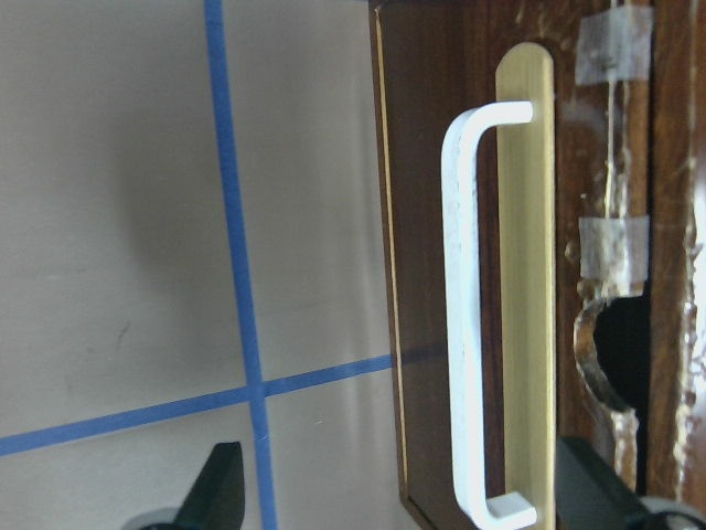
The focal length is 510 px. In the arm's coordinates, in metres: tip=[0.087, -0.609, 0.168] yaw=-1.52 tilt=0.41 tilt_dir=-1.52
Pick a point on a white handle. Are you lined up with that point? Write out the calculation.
White handle: at (469, 320)
Where the gripper would land: (266, 331)
Error right in the picture ≈ 0.039 m
Error up in the picture ≈ 0.034 m
Picture right, in the arm's axes = (cos(yaw), sin(yaw)) = (cos(-1.52), sin(-1.52)) = (0.051, -0.999)
Picture up, in the arm's axes = (-sin(yaw), cos(yaw)) = (0.999, 0.051)
Move = error right × picture right + error up × picture up = 0.039 × (0.051, -0.999) + 0.034 × (0.999, 0.051) = (0.036, -0.037) m
Target = tip + move = (0.087, -0.609) + (0.036, -0.037) = (0.123, -0.646) m
Length of the move = √(0.036² + (-0.037)²) = 0.052 m
Lined up (within 0.02 m)? 0.052 ≥ 0.02, so no
